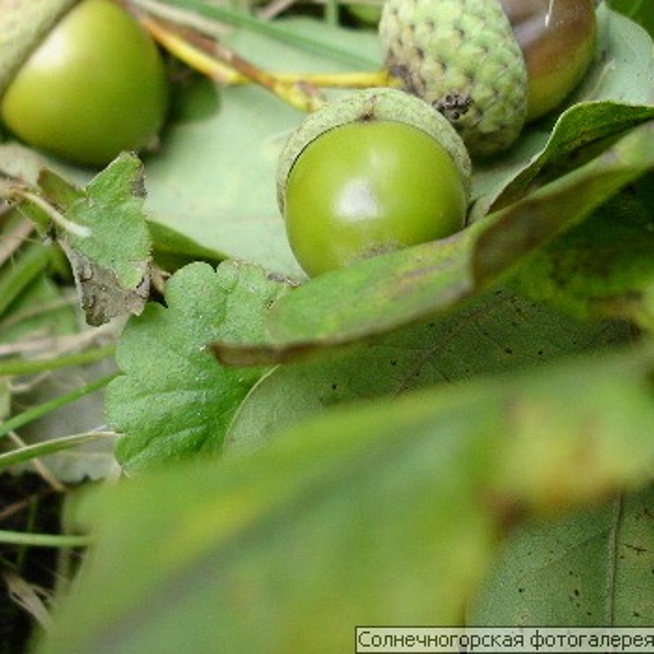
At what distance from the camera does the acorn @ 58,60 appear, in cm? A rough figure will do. about 16 cm
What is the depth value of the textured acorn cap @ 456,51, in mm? about 150 mm
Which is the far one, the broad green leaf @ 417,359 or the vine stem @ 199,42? the vine stem
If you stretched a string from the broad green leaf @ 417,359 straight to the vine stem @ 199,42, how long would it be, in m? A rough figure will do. about 0.05 m
